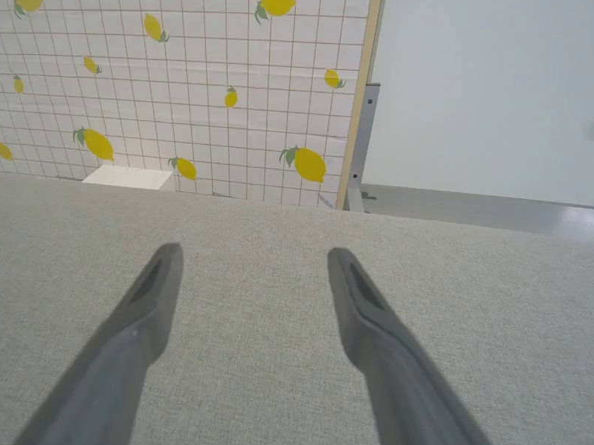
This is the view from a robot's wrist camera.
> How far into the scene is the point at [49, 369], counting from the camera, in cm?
Approximately 22.8 centimetres.
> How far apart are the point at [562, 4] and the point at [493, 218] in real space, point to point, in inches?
Roughly 22.6 inches in a straight line.
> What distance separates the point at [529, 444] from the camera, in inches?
I'd estimate 9.3 inches.
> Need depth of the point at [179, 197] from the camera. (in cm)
44.8 centimetres, roughly.
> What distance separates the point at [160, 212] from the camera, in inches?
The point at [160, 212] sits about 16.3 inches away.
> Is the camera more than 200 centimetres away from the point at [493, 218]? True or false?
false
